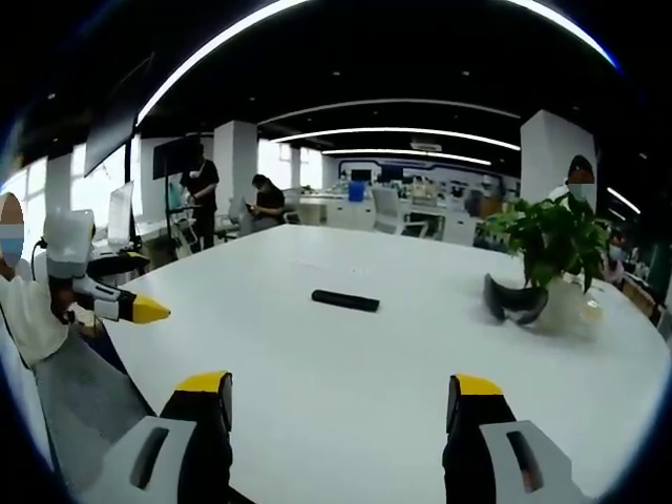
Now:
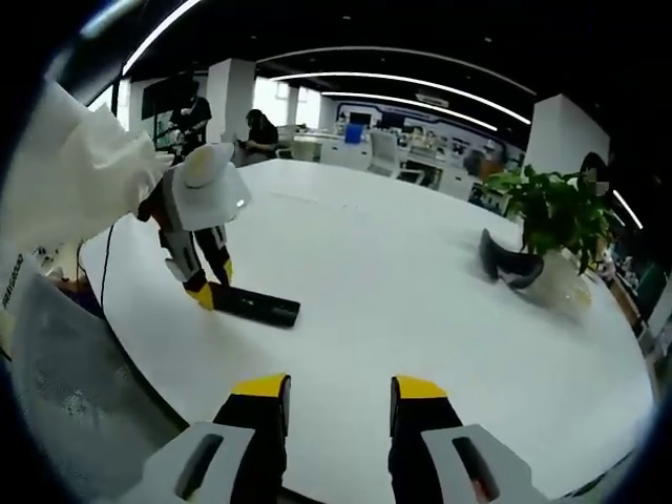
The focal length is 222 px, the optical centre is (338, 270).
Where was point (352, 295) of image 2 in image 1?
[365, 357]
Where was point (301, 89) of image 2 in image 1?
[303, 150]
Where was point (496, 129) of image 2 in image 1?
[489, 163]
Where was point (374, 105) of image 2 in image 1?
[372, 159]
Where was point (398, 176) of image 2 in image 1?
[403, 231]
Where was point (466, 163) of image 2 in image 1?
[467, 204]
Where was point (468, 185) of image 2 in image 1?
[471, 227]
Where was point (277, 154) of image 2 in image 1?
[285, 219]
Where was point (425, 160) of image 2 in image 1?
[427, 209]
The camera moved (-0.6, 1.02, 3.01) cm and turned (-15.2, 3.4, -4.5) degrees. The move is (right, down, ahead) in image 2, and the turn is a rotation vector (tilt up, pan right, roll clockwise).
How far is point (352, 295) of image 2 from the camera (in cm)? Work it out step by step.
In image 1: (365, 357)
Lens distortion: small
With the camera's turn undone = (365, 357) rotated by (15.2, -3.4, 4.5) degrees = (346, 295)
Parallax in x = 346 - 352 = -6 px, too small to triangulate
Estimated depth ~ 32.2 cm
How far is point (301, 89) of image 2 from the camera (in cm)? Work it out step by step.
In image 1: (303, 150)
Lens distortion: too large to triangulate
Estimated depth ~ 394.4 cm
